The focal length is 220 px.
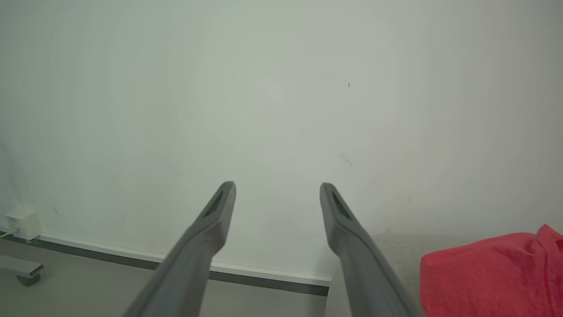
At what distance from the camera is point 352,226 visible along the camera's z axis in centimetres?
7.9

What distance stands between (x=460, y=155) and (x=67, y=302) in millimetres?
1088

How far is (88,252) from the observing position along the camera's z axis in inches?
28.41

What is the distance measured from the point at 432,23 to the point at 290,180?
0.411 metres

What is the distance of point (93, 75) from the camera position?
491 mm

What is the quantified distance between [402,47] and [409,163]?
0.770ft

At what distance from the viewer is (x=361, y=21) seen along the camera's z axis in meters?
0.385

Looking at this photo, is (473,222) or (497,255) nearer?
(497,255)

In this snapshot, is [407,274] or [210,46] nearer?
[407,274]

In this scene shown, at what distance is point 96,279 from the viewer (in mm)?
659

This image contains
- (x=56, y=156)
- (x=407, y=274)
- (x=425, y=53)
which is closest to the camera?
(x=407, y=274)

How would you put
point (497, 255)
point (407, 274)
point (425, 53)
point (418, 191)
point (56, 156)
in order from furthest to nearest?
point (56, 156) → point (418, 191) → point (425, 53) → point (407, 274) → point (497, 255)

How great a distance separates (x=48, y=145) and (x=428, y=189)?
40.09 inches

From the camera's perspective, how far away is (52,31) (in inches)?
18.23

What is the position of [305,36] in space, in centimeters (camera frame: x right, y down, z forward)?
(4.9, -26.7, 40.7)

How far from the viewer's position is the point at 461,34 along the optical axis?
367 millimetres

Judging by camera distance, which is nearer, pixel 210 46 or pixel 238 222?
pixel 210 46

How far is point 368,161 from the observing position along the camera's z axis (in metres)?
0.483

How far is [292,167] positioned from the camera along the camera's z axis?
51.4 centimetres

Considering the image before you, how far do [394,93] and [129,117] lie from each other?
0.607 metres

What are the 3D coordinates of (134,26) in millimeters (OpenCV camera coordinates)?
(-310, -317, 439)

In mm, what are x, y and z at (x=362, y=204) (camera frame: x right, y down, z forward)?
(200, 69, 526)

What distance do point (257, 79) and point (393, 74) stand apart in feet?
0.890
